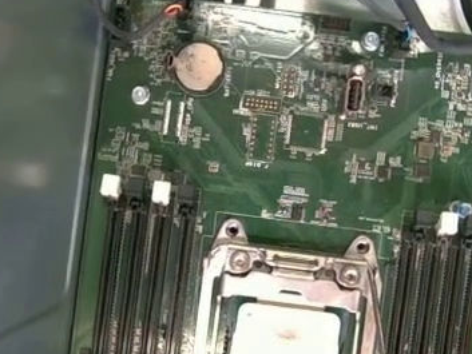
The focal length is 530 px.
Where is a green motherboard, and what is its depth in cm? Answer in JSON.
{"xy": [273, 143], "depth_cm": 22.6}
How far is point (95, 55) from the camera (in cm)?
22.0
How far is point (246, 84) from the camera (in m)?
0.226
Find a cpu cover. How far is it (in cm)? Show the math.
Location: (281, 265)
Endpoints: (197, 328), (374, 349)
Size in the image = √((374 - 197)² + (349 - 328)²) = 178 px
Real size ≈ 7.5 cm
Distance from the camera = focal length · real size / size in the image = 530 · 7.5 / 178 = 22.3 cm
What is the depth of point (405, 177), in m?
0.226
